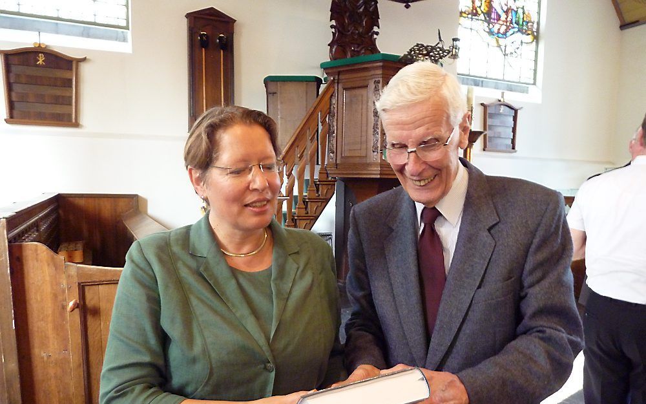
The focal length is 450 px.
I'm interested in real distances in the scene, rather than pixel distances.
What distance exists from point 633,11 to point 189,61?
8703mm

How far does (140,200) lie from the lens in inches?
222

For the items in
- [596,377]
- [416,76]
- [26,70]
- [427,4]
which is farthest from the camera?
[427,4]

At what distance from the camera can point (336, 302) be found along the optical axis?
4.53 feet

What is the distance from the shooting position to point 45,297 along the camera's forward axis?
2244 mm

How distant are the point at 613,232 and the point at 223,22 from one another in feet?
17.0

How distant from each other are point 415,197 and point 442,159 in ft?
0.43

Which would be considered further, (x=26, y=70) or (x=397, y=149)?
(x=26, y=70)

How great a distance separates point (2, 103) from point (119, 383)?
17.2 feet

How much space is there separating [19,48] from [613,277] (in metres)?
5.94

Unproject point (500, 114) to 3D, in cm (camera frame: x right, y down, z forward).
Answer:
(320, -158, 805)

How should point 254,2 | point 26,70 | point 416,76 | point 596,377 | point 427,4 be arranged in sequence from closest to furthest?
point 416,76 → point 596,377 → point 26,70 → point 254,2 → point 427,4

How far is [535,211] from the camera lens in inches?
46.2

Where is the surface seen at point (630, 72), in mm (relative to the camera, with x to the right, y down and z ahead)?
(6338, -2674, 9211)

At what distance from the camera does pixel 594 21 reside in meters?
8.92

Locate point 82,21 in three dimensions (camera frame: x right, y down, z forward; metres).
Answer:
(-2.96, -2.22, 5.50)

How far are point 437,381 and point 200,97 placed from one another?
17.6ft

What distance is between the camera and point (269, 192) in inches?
48.6

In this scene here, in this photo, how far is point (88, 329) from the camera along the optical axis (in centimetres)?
230

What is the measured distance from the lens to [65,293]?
2244mm

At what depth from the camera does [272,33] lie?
6.13 m

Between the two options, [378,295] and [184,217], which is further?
[184,217]

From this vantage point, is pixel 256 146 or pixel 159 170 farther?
pixel 159 170
